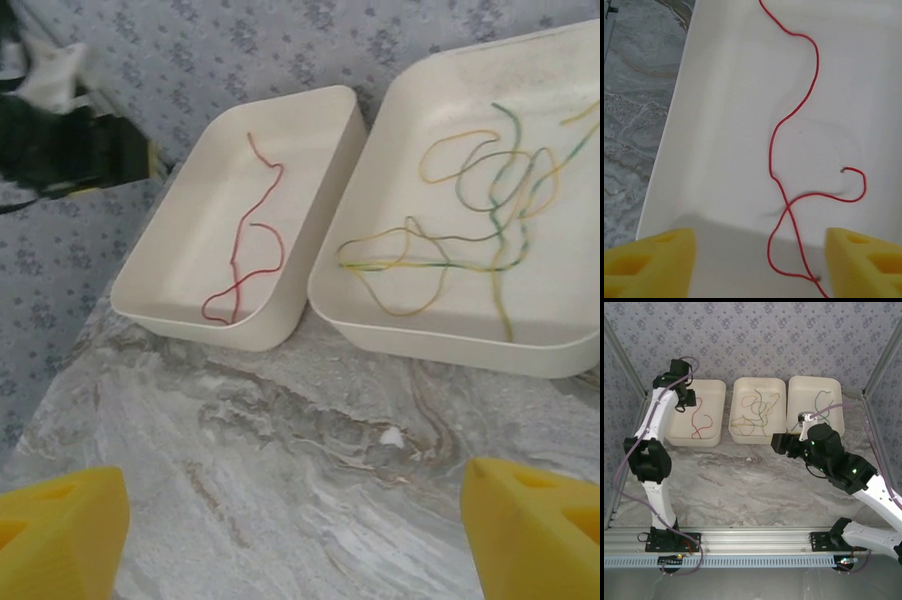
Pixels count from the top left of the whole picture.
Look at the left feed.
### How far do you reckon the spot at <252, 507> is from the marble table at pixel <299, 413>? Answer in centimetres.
9.9 centimetres

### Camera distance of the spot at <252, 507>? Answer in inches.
17.9 inches

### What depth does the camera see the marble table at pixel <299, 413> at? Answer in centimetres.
48.6 centimetres

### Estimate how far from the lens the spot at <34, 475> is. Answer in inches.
24.1 inches

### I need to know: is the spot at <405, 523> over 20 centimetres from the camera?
yes

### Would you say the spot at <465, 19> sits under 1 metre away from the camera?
yes

